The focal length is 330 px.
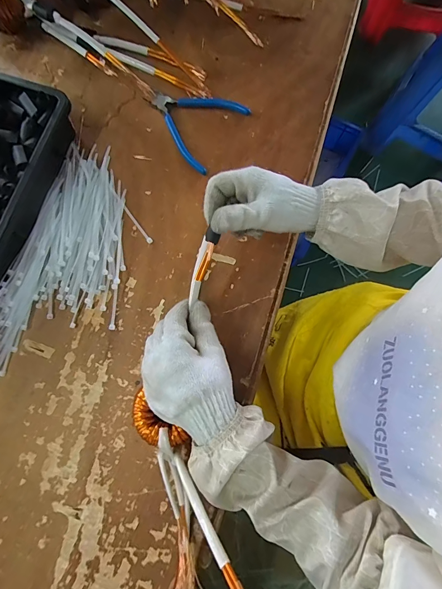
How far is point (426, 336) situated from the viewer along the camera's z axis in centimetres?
23.9

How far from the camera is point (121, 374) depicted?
1.345 ft

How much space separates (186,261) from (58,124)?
0.24m

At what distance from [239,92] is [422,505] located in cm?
51.4

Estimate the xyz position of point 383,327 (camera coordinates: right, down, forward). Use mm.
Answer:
(149, 31, 300)

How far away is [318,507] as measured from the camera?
29.0cm

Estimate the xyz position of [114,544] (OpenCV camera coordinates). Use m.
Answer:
(-0.122, 0.286, 0.373)

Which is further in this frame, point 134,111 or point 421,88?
point 421,88

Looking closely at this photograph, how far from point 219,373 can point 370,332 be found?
6.21 inches

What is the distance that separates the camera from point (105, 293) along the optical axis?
427mm

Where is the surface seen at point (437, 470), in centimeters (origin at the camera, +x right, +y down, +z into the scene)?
(13.5, 11.0, 20.3)

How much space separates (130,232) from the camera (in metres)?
0.44

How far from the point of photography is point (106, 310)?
0.42 metres

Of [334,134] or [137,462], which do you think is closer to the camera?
[137,462]

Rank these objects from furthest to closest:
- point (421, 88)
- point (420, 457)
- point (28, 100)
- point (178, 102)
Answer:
point (421, 88) > point (178, 102) > point (28, 100) > point (420, 457)

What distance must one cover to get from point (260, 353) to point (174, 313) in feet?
0.49

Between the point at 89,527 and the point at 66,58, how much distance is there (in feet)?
2.09

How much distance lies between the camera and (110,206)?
17.48 inches

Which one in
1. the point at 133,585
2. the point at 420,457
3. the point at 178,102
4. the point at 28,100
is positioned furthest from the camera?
the point at 178,102

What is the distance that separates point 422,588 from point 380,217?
309mm

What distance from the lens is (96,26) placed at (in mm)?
500

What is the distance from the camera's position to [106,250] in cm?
43.0

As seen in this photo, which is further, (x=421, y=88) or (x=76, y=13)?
(x=421, y=88)
